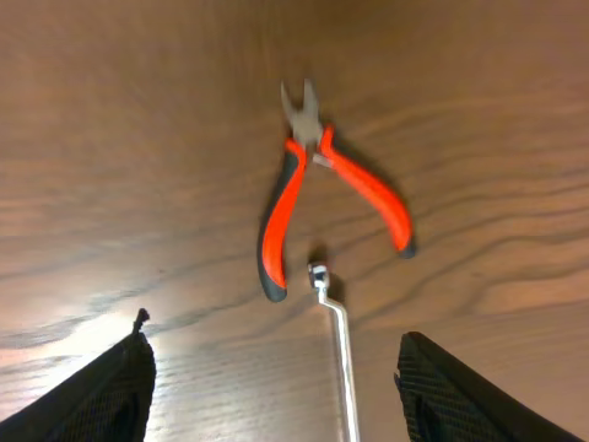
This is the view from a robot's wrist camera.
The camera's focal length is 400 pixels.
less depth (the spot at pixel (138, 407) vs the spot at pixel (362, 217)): spot at pixel (138, 407)
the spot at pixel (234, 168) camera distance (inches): 7.9
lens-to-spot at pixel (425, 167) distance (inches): 8.6
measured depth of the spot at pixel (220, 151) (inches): 7.8
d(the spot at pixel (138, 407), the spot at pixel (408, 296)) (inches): 6.9
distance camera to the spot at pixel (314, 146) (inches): 8.1
